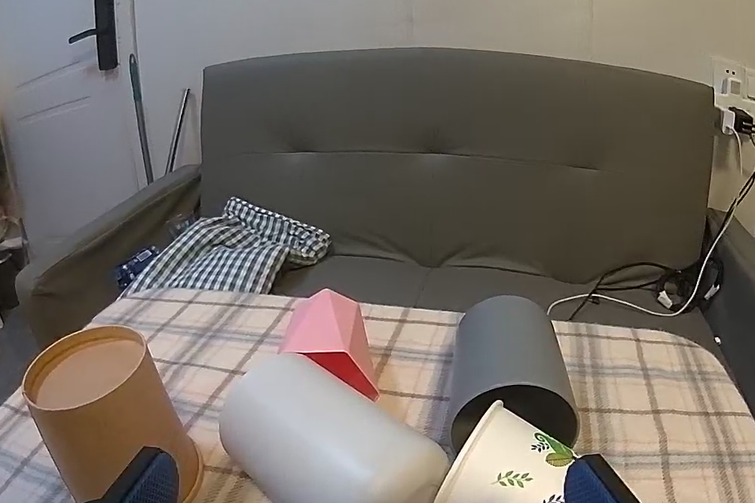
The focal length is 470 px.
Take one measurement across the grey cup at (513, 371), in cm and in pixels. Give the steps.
Actual size ≈ 6.5 cm
Edges: (450, 376), (566, 368)
Size in pixels = √((566 − 450)² + (376 − 368)²) = 116 px
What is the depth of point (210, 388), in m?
0.32
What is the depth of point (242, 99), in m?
0.96
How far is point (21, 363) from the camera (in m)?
1.20
